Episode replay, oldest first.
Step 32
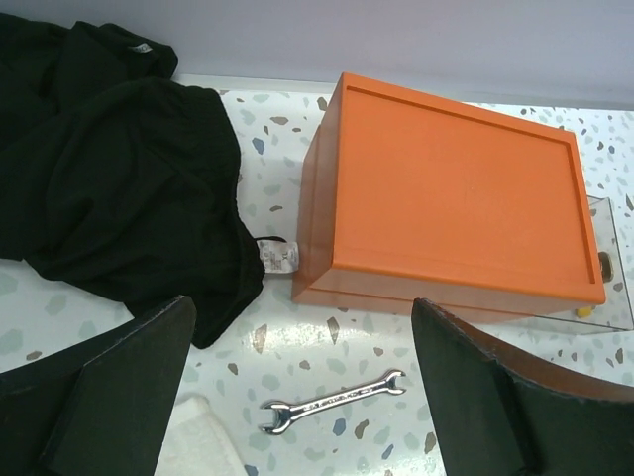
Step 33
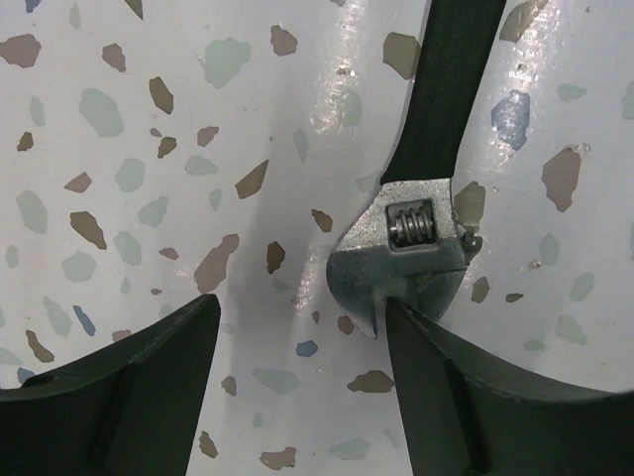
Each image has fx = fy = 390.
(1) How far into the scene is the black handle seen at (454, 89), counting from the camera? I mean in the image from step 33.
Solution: 12.4 cm
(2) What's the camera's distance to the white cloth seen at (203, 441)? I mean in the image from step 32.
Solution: 32.2 cm
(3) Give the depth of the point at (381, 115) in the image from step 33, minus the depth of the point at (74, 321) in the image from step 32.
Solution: -19.6 cm
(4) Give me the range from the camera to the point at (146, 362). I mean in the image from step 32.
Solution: 10.6 cm
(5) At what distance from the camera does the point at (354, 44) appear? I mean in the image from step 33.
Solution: 13.0 cm
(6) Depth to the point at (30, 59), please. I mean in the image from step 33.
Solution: 15.2 cm
